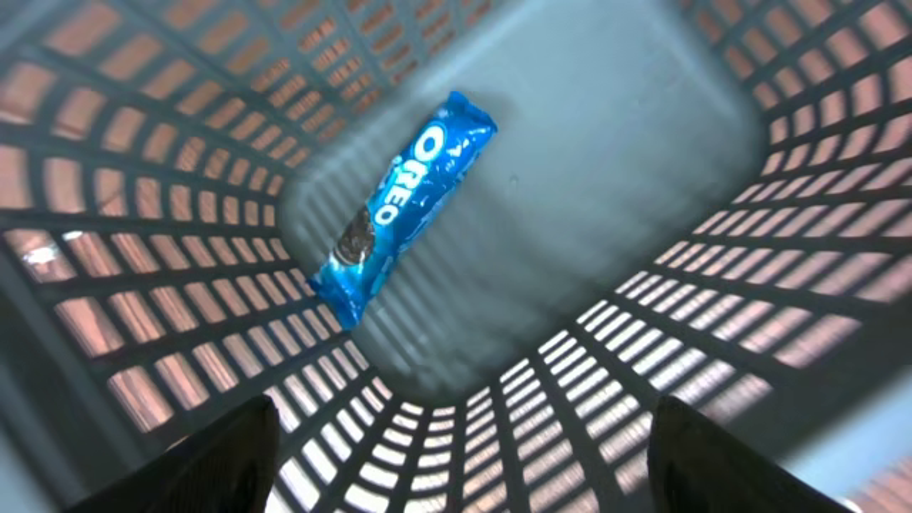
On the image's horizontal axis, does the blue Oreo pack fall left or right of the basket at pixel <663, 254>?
left
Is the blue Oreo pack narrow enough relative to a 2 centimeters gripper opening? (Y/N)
N
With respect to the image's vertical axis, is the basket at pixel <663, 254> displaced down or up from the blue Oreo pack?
down
